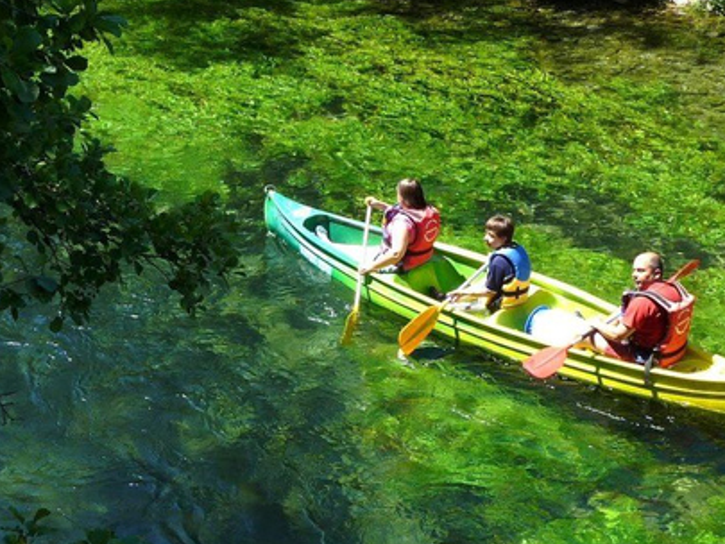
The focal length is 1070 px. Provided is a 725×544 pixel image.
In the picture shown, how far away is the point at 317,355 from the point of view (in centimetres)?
840

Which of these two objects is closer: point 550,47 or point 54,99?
point 54,99

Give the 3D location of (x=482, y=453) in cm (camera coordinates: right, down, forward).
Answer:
(80, 122, 735)

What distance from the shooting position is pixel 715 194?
11.2m

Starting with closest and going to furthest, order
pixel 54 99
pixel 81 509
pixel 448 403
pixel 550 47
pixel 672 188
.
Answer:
pixel 54 99
pixel 81 509
pixel 448 403
pixel 672 188
pixel 550 47

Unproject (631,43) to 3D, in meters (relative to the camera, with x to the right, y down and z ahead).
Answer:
(3.78, -3.24, 15.59)

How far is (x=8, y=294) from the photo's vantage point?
3.51m

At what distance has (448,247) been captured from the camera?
9304 millimetres

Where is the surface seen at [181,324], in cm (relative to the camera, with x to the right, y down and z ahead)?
(-147, 43, 862)

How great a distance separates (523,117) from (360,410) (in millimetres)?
6212

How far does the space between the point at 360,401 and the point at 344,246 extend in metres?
2.25

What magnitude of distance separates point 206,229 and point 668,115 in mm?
10301

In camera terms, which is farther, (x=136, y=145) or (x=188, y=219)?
(x=136, y=145)

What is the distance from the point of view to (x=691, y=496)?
703cm

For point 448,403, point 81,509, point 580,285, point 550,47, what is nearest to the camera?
point 81,509

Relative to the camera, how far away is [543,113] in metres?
13.1

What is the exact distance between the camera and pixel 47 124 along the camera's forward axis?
10.5ft

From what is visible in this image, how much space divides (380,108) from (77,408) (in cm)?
669

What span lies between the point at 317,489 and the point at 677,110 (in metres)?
8.27

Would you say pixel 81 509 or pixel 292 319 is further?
pixel 292 319

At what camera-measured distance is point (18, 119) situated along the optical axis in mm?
2927

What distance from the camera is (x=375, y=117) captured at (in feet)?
41.9

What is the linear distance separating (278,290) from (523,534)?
3.43 m
